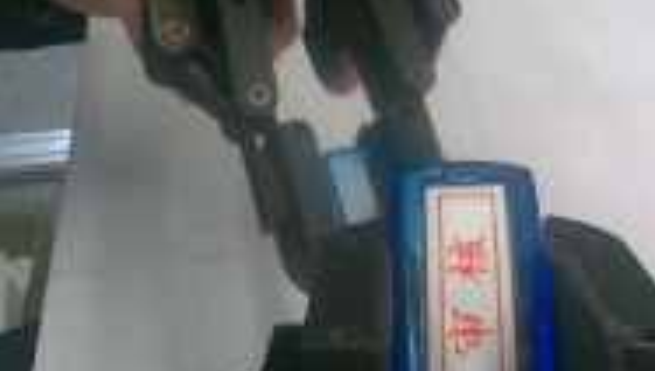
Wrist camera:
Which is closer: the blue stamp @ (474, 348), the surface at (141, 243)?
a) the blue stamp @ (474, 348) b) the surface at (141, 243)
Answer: a
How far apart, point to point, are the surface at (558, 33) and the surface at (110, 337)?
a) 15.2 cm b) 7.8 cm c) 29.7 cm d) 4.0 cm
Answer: c
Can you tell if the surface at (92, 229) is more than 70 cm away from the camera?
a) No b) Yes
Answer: a
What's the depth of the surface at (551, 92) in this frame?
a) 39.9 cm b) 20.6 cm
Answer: a
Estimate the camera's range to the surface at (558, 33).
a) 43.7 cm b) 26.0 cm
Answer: a
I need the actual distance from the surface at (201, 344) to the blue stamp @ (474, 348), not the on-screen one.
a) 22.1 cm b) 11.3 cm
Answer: a
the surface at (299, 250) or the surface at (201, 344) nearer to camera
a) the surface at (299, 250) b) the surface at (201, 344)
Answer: a
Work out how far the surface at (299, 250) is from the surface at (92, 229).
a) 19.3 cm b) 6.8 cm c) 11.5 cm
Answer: a
